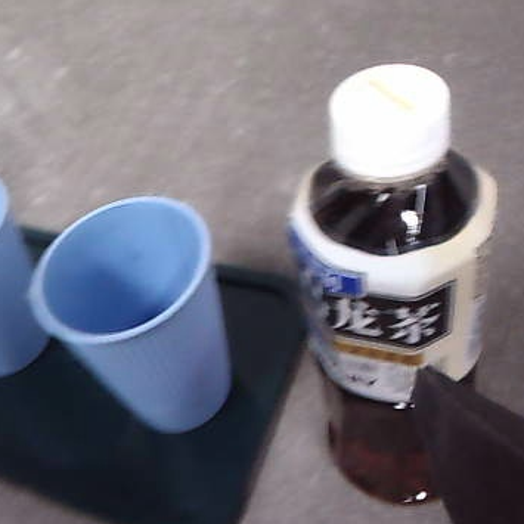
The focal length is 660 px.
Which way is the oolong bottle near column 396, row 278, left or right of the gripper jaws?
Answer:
right
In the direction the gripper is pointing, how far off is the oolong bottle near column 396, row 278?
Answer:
The oolong bottle near column 396, row 278 is 2.9 in ahead.
